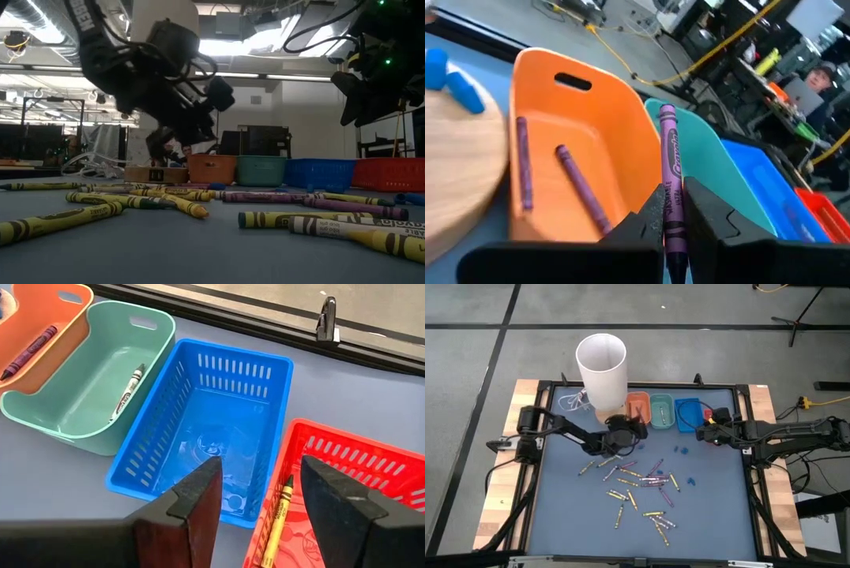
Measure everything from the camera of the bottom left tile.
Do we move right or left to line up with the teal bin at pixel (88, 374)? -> left
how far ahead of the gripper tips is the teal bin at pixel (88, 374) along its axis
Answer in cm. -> 18.1 cm
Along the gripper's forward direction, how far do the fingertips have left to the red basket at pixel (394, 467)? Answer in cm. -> 7.9 cm
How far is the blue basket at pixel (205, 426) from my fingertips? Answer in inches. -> 6.3 in
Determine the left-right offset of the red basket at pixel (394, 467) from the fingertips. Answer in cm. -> 11.0 cm right
